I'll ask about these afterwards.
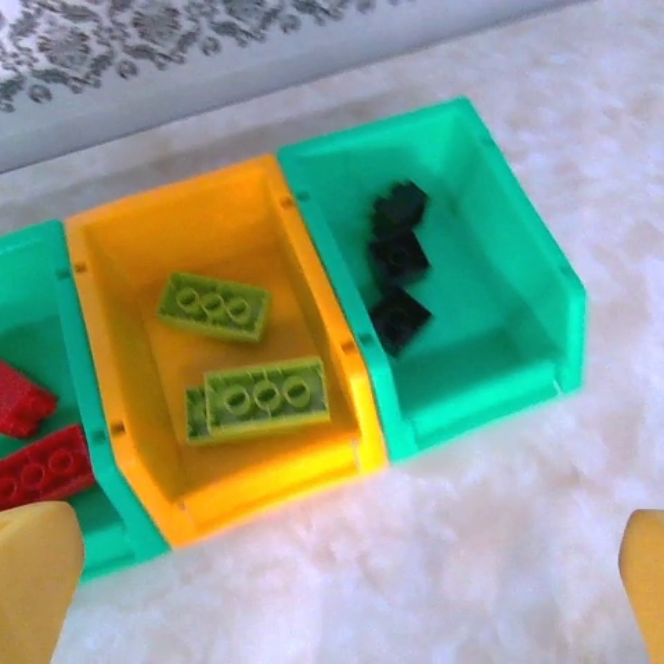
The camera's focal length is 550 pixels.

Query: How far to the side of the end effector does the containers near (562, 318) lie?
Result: 11.5 cm to the right
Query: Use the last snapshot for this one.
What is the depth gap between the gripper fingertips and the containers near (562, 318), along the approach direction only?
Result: Approx. 19.9 cm
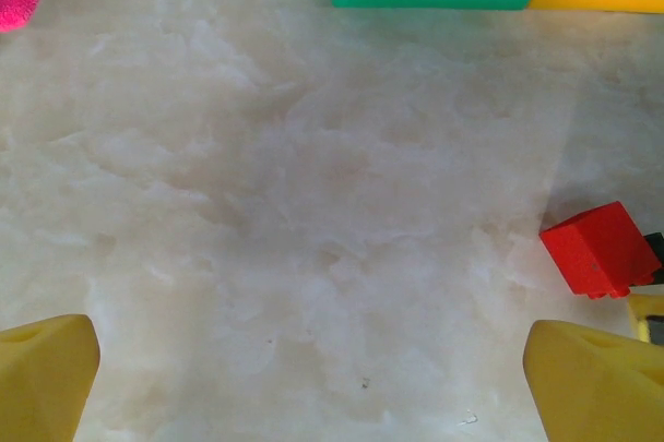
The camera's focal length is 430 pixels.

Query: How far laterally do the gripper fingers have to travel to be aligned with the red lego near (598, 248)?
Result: 14.8 cm to the right
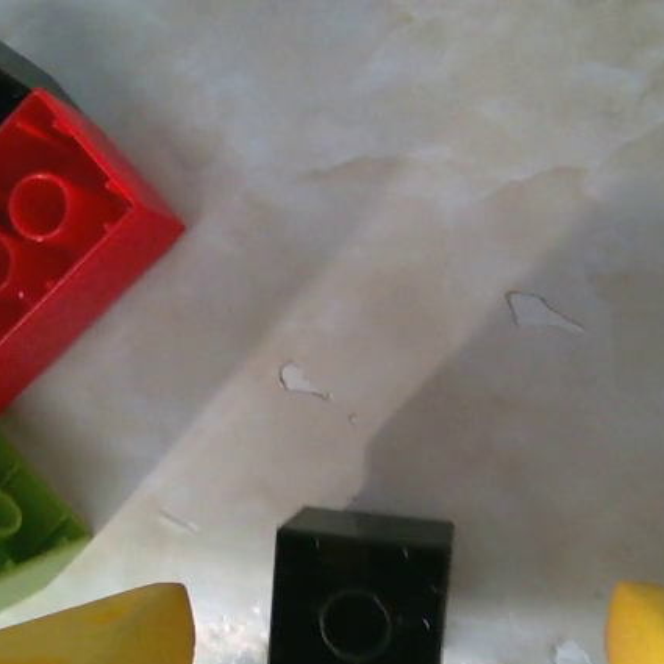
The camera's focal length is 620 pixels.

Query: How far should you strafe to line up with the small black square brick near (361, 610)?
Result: 0.7 cm to the left
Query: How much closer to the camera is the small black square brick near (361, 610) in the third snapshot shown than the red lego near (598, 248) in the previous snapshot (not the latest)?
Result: 10.8 cm
